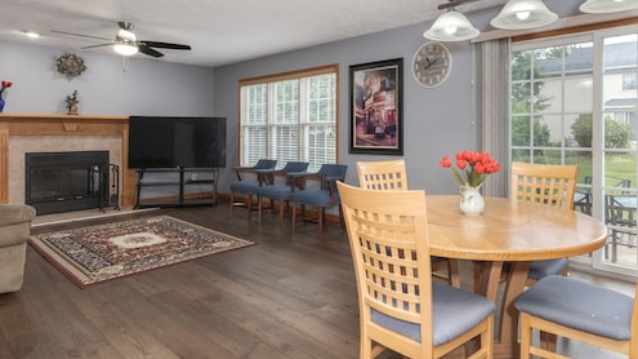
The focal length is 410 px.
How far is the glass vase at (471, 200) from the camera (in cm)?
234.0
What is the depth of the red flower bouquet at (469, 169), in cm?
235.7
